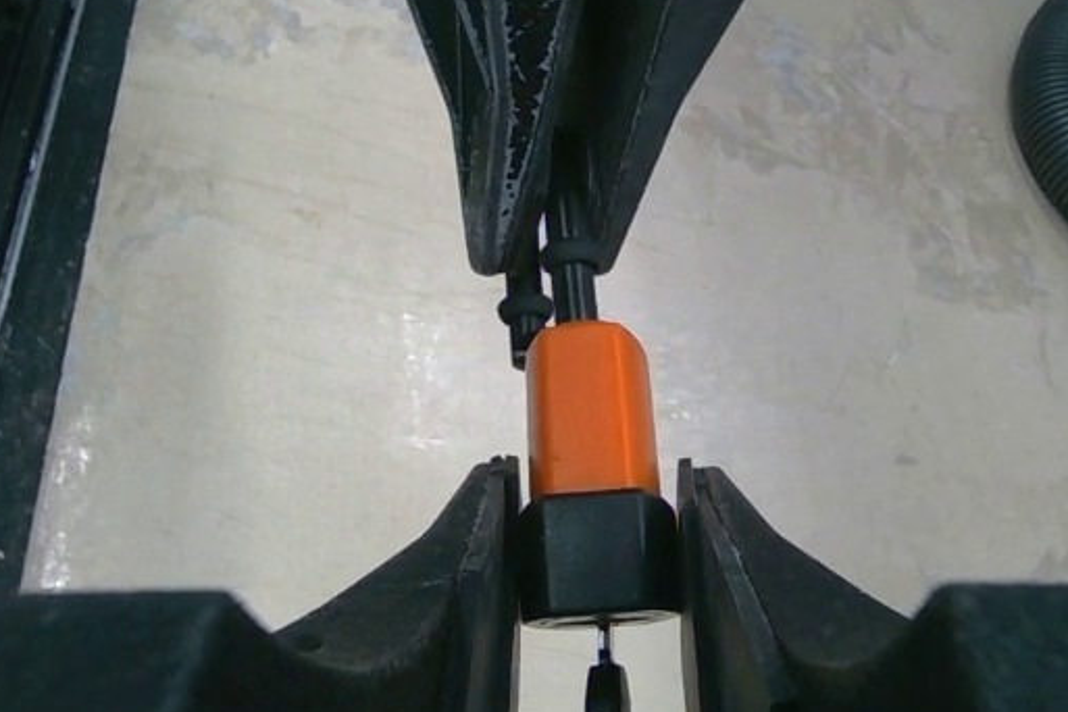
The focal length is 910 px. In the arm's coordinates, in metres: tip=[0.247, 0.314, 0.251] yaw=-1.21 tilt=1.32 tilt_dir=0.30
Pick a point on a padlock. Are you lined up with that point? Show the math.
Padlock: at (592, 409)
Spot straight below the gripper: (605, 505)
Offset right in the image ≈ -0.006 m
Offset up in the image ≈ 0.007 m
Image right, in the arm's axes = (cos(yaw), sin(yaw)) = (cos(-1.21), sin(-1.21)) = (0.353, -0.936)
Image up, in the arm's axes = (-sin(yaw), cos(yaw)) = (0.936, 0.353)
Move = offset right * image right + offset up * image up = -0.006 * (0.353, -0.936) + 0.007 * (0.936, 0.353) = (0.004, 0.008) m
Target = tip + move = (0.247, 0.314) + (0.004, 0.008) = (0.251, 0.322) m
Length of the move = sqrt(0.004^2 + 0.008^2) = 0.009 m
Lined up (within 0.02 m)? 0.009 < 0.02, so yes
